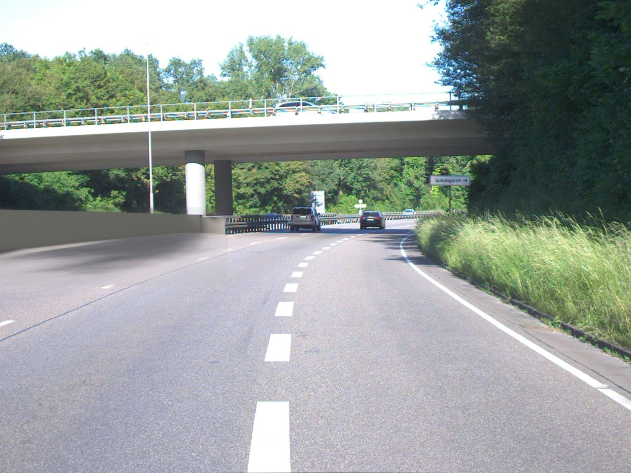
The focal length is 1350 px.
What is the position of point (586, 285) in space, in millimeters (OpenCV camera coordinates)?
(3618, 651, 18031)

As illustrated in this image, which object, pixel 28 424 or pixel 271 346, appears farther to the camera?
pixel 271 346

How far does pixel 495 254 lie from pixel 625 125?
564cm

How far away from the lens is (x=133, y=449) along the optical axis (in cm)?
854

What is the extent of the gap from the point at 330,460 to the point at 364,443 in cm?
66

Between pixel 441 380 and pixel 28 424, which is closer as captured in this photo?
pixel 28 424

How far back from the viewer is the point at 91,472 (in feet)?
25.8

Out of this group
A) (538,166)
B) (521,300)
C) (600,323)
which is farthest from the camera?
(538,166)

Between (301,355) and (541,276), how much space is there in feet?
27.8

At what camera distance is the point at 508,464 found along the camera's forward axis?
8212 millimetres

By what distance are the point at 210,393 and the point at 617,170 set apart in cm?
2283

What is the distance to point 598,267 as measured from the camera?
17184 millimetres

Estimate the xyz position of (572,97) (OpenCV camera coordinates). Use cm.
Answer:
(747, -403, 3925)

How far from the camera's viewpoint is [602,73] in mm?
34201

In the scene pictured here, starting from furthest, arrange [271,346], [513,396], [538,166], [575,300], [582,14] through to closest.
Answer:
[538,166]
[582,14]
[575,300]
[271,346]
[513,396]

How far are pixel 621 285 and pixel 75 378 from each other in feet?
22.9

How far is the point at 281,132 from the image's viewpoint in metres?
79.0

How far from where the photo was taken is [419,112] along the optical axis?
7488 cm

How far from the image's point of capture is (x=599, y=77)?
34.3 metres

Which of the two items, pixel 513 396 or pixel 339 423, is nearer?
pixel 339 423

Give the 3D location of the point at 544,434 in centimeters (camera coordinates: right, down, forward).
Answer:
(158, 136, 934)

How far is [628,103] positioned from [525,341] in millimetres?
18270

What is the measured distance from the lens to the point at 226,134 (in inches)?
3148
